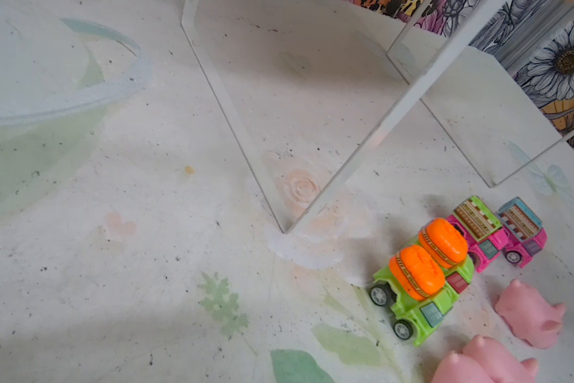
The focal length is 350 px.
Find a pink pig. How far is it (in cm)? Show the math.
Pixel: (533, 319)
Edge pixels: (518, 337), (541, 295)
Size in the image = √((541 - 518)² + (337 - 295)²) = 48 px
Real size ≈ 3.3 cm
Distance = focal length × real size / size in the image = 350 × 3.3 / 48 = 24.1 cm
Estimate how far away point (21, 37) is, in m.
0.225
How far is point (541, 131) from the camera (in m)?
0.540
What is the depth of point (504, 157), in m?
0.435
